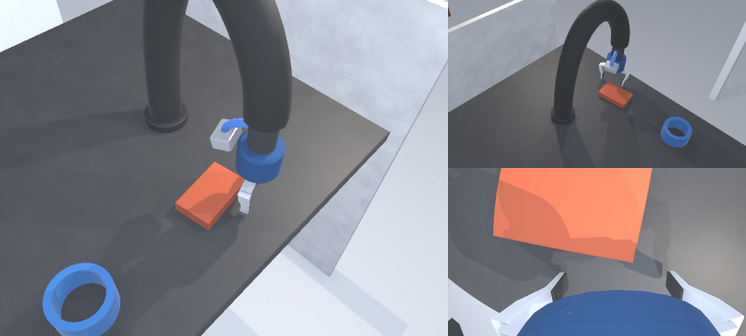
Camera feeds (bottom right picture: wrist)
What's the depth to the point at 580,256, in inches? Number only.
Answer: 5.2
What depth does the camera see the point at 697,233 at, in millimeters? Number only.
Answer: 116
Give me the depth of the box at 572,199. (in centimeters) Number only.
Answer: 9.8
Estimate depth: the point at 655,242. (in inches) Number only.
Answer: 4.8
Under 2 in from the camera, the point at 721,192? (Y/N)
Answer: N
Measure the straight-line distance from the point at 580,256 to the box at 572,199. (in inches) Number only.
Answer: 2.0
